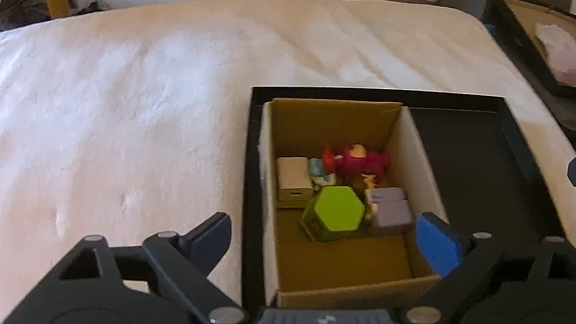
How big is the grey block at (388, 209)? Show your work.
Real size ≈ 4.9 cm
Opposite edges: (386, 187), (392, 234)
Apparent size = √((392 − 386)² + (234 − 187)²) = 47 px
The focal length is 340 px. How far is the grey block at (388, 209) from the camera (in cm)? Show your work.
Distance = focal length × real size / apparent size = 340 × 4.9 / 47 = 35.4 cm
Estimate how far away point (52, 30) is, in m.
0.589
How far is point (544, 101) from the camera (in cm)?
63.4
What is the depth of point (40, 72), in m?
0.493
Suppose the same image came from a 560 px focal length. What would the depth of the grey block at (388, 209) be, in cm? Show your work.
Distance = focal length × real size / apparent size = 560 × 4.9 / 47 = 58.4 cm
